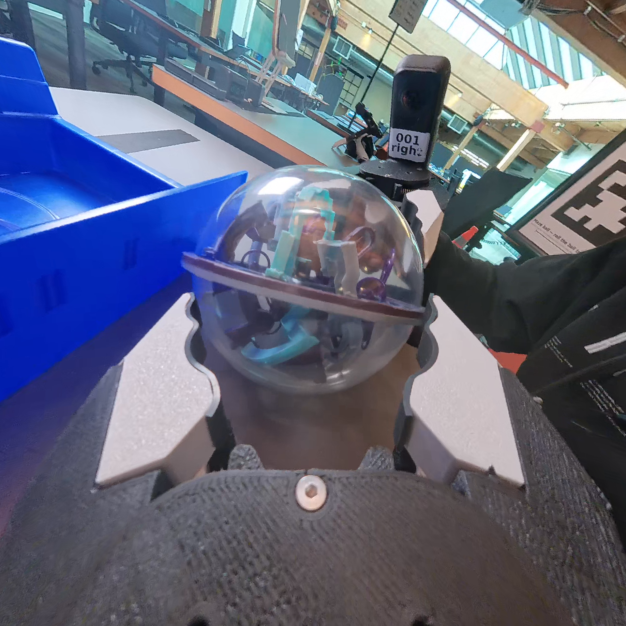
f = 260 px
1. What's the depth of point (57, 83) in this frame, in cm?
Roughly 221.8 cm.
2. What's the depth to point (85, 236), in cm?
Roughly 11.9 cm.
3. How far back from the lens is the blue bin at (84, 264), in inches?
Roughly 5.1 in.
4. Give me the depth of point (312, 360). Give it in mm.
Roughly 127 mm.
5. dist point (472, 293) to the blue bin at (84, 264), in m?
Roughly 0.446 m.
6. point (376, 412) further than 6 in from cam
Yep.
